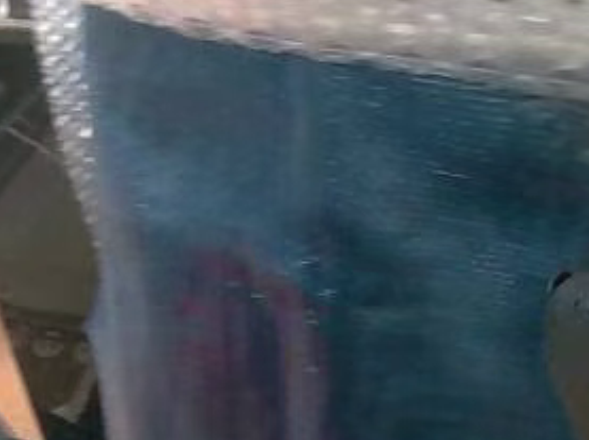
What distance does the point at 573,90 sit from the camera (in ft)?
0.620

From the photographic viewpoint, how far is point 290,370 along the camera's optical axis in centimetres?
27.4

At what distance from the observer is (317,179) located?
230 millimetres

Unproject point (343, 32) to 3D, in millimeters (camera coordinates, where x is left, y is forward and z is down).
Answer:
(-10, 195, -42)

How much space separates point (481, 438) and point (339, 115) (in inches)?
4.34

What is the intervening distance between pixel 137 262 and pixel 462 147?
130mm

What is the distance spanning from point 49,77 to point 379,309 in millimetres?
162

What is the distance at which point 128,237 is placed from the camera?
0.289m

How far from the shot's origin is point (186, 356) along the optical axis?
0.986 ft

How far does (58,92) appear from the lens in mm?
323

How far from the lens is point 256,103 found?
0.222 m

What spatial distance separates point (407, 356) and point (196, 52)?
0.346ft

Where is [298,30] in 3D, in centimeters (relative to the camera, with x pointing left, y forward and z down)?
(0.0, 19.9, -4.4)

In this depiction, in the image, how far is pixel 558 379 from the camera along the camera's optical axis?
103 millimetres

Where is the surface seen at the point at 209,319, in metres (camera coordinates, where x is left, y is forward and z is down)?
(0.029, 0.282, 0.033)

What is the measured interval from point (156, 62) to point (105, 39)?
2.0 cm

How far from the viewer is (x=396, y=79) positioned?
0.657 feet
